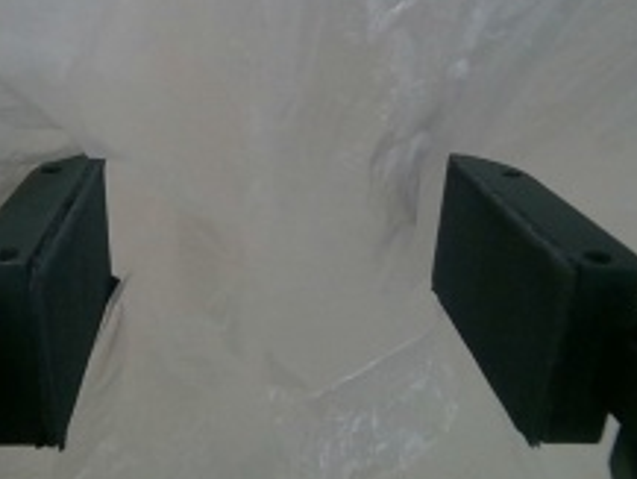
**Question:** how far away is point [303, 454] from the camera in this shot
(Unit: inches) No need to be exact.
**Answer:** I'd say 6 inches.

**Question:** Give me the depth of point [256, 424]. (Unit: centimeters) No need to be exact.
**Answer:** It's roughly 16 centimeters from the lens.

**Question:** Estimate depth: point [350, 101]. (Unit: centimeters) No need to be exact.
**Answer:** It's 15 centimeters away.

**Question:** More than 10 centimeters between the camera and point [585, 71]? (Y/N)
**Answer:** Y

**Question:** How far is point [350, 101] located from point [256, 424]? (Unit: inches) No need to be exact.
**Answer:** 3 inches or so.

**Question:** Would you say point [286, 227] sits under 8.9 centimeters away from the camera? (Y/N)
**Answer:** N

